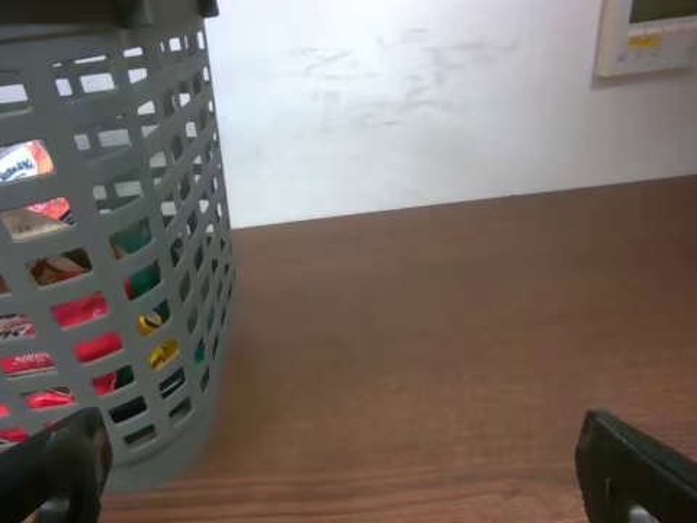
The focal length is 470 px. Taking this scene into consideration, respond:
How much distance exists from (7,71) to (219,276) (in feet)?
0.718

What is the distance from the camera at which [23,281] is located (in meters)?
0.187

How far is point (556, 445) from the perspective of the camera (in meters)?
0.289

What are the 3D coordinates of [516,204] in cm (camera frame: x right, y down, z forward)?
(21.6, -7.4, 60.8)

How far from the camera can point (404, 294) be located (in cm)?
45.1

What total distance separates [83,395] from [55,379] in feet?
0.051

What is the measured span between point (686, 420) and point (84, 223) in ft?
1.164

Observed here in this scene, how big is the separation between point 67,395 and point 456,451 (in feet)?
0.725

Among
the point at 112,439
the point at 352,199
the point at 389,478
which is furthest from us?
the point at 352,199

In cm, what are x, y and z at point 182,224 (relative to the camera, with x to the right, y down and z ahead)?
(-9.1, -2.0, 25.8)

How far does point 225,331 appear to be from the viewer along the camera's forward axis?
38.1 cm

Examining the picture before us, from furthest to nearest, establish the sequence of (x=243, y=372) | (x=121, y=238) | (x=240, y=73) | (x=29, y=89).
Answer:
(x=240, y=73) → (x=243, y=372) → (x=121, y=238) → (x=29, y=89)

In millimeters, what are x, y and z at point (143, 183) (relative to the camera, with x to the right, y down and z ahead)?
(-92, -35, 210)

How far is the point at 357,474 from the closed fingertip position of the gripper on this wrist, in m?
0.213

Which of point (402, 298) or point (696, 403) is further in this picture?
point (402, 298)

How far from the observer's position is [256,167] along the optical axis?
1.961 feet

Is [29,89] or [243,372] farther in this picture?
[243,372]

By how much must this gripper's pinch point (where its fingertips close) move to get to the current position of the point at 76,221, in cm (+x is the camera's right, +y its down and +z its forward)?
(-10.7, -5.0, 9.0)

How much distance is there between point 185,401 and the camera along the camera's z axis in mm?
282

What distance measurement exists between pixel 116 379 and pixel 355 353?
0.192 meters

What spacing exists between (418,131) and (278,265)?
0.787 feet

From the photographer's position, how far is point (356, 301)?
0.449 m

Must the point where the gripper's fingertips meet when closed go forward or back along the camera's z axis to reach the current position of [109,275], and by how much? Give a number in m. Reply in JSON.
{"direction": "forward", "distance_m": 0.110}

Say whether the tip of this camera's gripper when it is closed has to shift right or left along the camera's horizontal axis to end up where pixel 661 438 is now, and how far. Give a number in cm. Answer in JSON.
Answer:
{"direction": "right", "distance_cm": 19.2}

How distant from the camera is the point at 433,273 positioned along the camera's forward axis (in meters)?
0.478

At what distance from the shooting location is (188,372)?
27.3 cm
